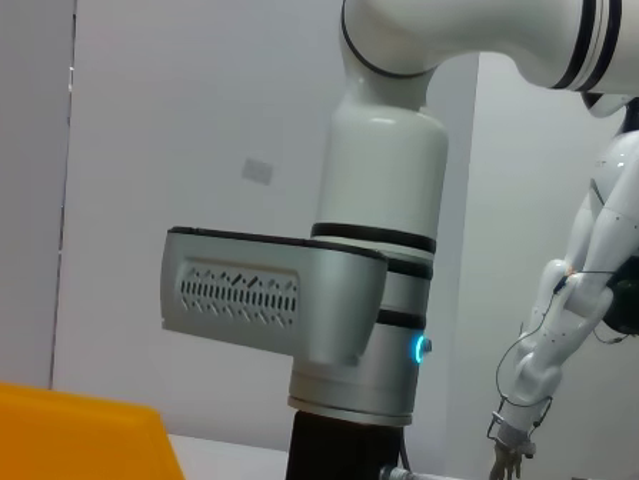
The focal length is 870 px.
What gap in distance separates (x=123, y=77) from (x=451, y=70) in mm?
327

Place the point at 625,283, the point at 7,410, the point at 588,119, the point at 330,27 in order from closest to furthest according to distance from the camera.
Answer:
1. the point at 7,410
2. the point at 330,27
3. the point at 625,283
4. the point at 588,119

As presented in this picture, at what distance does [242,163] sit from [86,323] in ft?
0.781

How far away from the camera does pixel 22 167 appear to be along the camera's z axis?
2.722ft

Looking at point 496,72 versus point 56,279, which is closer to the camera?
point 56,279

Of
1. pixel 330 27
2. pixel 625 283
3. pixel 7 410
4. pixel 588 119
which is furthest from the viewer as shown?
pixel 588 119

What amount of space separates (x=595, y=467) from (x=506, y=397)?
1.919ft

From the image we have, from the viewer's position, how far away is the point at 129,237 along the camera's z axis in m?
0.894

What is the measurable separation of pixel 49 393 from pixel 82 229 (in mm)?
413

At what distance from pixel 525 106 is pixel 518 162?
16.4 centimetres

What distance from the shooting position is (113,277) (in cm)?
90.0

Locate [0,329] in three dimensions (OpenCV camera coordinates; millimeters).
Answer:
(-298, 84, 813)

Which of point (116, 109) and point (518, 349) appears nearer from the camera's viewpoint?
point (116, 109)

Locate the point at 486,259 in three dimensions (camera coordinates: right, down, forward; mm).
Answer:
(501, 58, 2625)

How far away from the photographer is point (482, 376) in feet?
8.667

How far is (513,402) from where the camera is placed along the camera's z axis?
208.7 centimetres

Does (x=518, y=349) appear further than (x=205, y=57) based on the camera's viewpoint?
Yes

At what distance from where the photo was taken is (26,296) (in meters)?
0.860

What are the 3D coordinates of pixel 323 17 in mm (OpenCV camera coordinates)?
(4, -215, 843)

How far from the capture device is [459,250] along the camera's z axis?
0.838 metres

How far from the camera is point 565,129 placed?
2.559 meters

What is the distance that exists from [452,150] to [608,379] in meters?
1.860

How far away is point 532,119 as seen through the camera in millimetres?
2575
